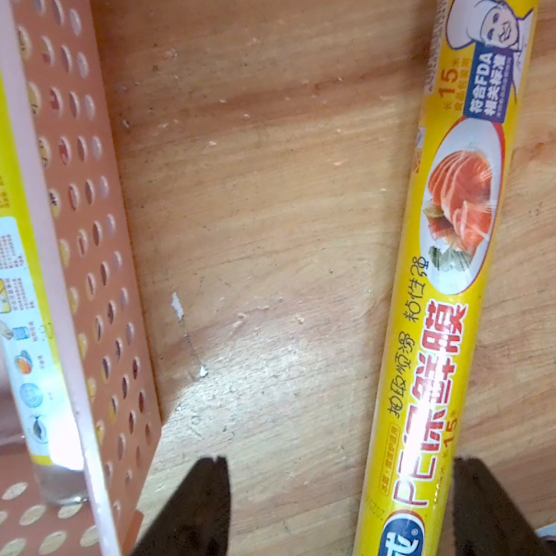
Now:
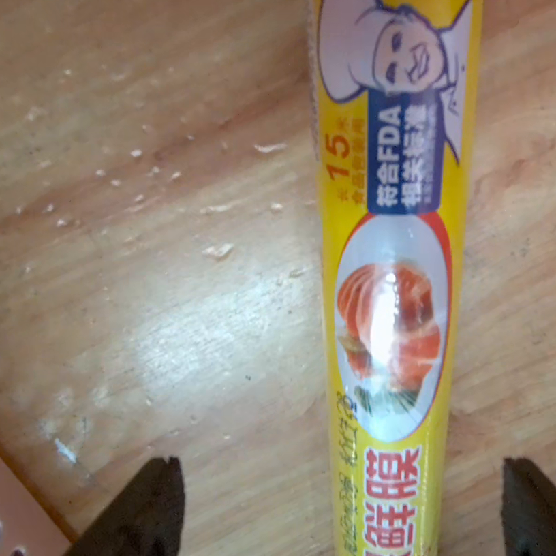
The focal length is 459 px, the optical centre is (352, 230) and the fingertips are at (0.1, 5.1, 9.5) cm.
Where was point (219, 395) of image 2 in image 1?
[306, 281]
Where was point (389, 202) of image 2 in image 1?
[477, 110]
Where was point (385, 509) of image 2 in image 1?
[434, 360]
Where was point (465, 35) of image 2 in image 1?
[529, 27]
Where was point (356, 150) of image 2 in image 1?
[462, 77]
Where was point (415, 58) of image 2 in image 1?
[504, 28]
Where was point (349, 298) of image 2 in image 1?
[438, 177]
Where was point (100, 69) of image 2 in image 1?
[300, 25]
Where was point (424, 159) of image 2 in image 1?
[500, 88]
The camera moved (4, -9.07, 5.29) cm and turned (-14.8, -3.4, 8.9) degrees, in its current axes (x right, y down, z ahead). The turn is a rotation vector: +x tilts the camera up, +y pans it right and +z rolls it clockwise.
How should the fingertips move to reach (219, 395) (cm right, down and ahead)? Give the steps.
In image 1: (306, 281)
Lens distortion: small
Without the rotation = (306, 281) rotated by (14.8, 3.4, -8.9) degrees = (333, 167)
Disparity in y = 167 - 395 = -228 px
Pixels from centre = 167 - 230 = -63 px
Depth = (focal length × move down - pixels from centre × move ahead) / disparity = (459 × (-9.07) - (-63) × 5.29) / (-228) = (-4163.13 - (-333.27)) / (-228) = -3829.86 / (-228) = 16.8 cm
Right of the camera ≈ -4.9 cm
Down from the camera ≈ 5.6 cm
From the fingertips = (right, down, depth) - fingertips = (-4.9, 5.6, 16.8) - (0.1, 5.1, 9.5) = (-5.0, 0.5, 7.3) cm
Is that point where the fingertips would close? no
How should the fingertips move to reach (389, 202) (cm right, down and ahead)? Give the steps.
In image 1: (477, 110)
Lens distortion: small
Without the rotation = (477, 110) rotated by (14.8, 3.4, -8.9) degrees = (491, -56)
Disparity in y = -56 - 202 = -258 px
Pixels from centre = -56 - 230 = -286 px
Depth = (focal length × move down - pixels from centre × move ahead) / disparity = (459 × (-9.07) - (-286) × 5.29) / (-258) = (-4163.13 - (-1512.94)) / (-258) = -2650.19 / (-258) = 10.3 cm
Right of the camera = (x - centre x) × depth / focal length = (389 - 352) × 10.3 / 459 = 0.8 cm
Down from the camera = (y - centre y) × depth / focal length = (202 - 230) × 10.3 / 459 = -0.6 cm
From the fingertips = (right, down, depth) - fingertips = (0.8, -0.6, 10.3) - (0.1, 5.1, 9.5) = (0.7, -5.7, 0.8) cm
Is that point where the fingertips would close? no
